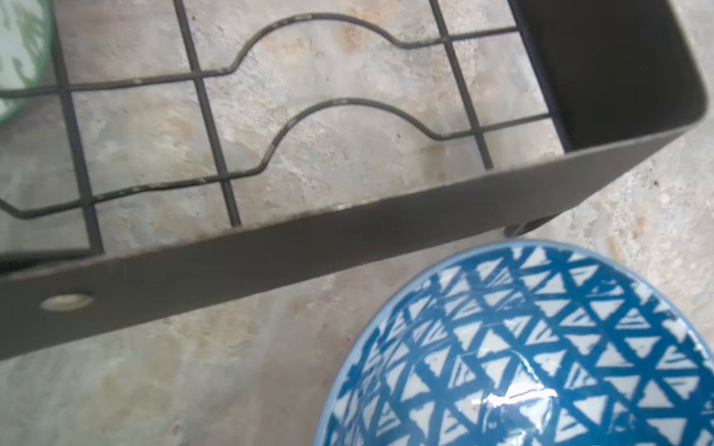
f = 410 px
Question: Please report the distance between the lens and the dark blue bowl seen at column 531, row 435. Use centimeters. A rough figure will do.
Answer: roughly 13 centimetres

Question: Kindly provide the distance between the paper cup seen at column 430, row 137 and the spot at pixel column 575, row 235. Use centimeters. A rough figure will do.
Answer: I can't spot any paper cup.

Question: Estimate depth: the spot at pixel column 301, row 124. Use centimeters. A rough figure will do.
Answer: roughly 16 centimetres

